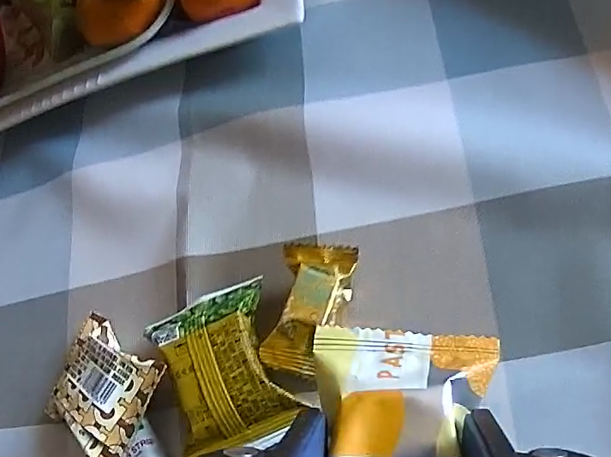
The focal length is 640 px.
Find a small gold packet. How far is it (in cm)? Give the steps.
Location: (322, 271)
Edges: (293, 373), (324, 245)
Apparent span = sqrt((324 - 293)^2 + (373 - 245)^2) = 132 px
Physical span ≈ 5.0 cm
Distance = focal length * physical span / apparent span = 640 * 5.0 / 132 = 24.2 cm
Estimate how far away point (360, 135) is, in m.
0.273
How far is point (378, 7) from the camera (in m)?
0.299
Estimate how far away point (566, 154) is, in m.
0.253
